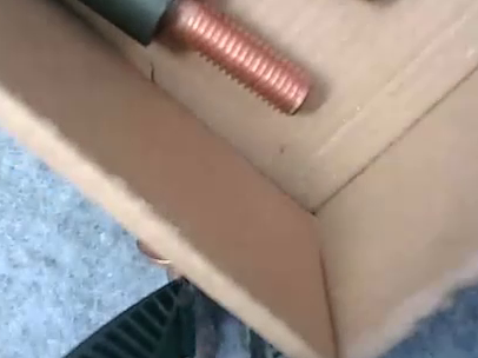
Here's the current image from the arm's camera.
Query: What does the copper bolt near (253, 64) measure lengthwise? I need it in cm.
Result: Approximately 3.0 centimeters.
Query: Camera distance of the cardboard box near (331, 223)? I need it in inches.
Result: Maybe 4.5 inches.
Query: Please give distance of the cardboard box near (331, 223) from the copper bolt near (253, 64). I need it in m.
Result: Straight line: 0.037 meters.
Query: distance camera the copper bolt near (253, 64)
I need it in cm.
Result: It's roughly 10.0 centimeters from the lens.
